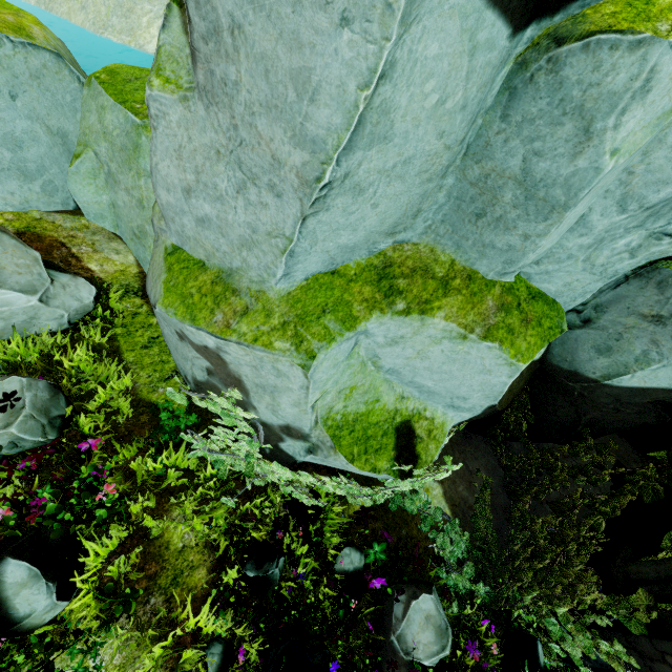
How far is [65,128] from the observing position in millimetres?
5078

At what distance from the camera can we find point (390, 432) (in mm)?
4004

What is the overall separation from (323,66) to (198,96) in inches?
50.2

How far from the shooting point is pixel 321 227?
9.15 ft

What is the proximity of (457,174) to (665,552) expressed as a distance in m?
4.36

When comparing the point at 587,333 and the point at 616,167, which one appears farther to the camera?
the point at 587,333

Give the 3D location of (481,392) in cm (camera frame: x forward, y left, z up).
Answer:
(372, -161, -62)

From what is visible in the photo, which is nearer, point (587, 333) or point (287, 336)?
point (287, 336)

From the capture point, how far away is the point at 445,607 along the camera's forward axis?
426cm

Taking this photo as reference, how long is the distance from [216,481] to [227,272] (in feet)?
8.12

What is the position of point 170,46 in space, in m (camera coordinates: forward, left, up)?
(2.71, 1.33, 2.33)

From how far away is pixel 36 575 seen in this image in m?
2.55

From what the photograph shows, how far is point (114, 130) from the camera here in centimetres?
493

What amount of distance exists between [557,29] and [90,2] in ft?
121

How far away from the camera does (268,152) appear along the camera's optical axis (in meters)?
2.47

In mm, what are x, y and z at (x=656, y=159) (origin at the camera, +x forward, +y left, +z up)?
(2551, -2435, 1343)

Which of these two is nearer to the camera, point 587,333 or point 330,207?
point 330,207

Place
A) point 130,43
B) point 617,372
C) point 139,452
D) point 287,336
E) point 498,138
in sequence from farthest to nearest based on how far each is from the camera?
point 130,43 → point 139,452 → point 617,372 → point 287,336 → point 498,138

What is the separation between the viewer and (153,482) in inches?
147

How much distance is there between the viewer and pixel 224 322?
3.38 m

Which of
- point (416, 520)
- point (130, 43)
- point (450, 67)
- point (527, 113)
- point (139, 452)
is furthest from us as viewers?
point (130, 43)

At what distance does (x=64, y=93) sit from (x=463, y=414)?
722 cm

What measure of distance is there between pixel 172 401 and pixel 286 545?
2.30m
